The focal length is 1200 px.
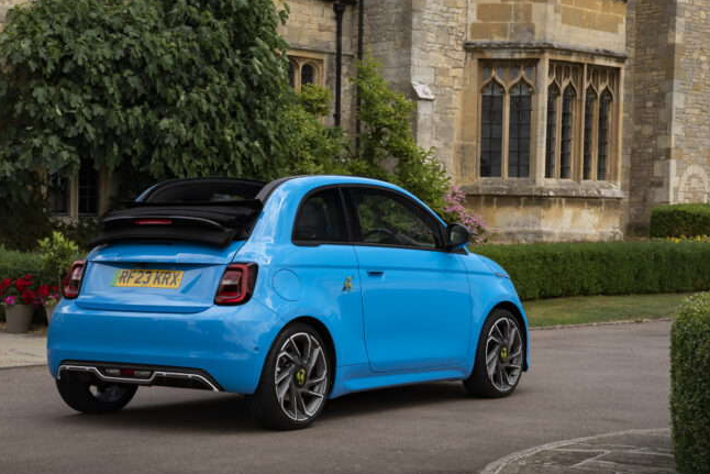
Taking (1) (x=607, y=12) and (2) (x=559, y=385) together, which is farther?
(1) (x=607, y=12)

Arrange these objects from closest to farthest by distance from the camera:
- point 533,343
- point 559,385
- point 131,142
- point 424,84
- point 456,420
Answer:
point 456,420
point 559,385
point 533,343
point 131,142
point 424,84

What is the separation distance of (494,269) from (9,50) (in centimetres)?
897

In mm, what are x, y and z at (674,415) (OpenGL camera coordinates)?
(1578, -880, -5935)

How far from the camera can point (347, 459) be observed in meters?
6.92

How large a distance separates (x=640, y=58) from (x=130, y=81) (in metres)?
16.8

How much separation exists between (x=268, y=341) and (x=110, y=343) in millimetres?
1055

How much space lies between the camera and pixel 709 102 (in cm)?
3077

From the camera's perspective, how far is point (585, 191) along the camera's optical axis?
25.7m

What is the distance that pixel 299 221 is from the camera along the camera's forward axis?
811 cm

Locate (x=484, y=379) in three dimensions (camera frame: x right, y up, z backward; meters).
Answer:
(1.02, -1.13, -9.48)

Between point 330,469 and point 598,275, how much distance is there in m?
15.3

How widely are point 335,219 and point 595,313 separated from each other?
10.9 meters

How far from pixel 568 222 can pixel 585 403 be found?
16.2 m

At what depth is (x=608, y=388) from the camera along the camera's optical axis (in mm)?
10417

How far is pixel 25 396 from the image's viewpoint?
30.6 feet

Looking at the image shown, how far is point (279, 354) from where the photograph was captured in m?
7.57

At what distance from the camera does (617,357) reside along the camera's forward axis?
42.6ft

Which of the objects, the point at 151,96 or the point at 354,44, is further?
the point at 354,44

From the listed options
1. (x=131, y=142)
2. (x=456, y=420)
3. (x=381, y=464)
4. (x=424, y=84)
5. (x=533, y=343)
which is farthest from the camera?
(x=424, y=84)

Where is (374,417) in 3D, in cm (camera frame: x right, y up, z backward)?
(14, -129, -861)

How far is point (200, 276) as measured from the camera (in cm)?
761

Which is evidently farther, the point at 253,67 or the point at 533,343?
the point at 253,67
